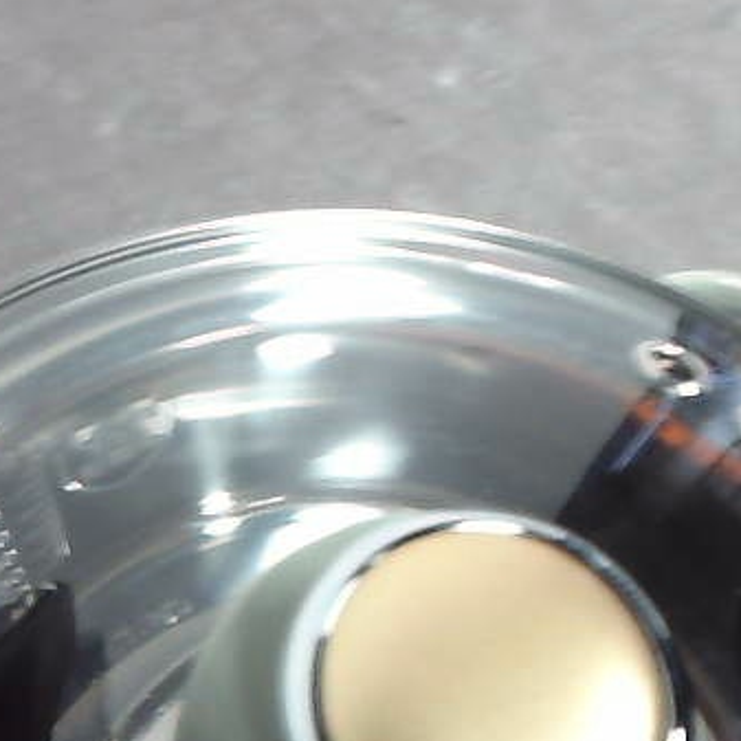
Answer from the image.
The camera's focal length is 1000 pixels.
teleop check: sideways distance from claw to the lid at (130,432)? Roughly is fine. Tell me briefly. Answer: Looks like 59mm left.
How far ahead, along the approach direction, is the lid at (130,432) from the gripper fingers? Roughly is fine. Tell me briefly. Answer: I'd say 84mm.
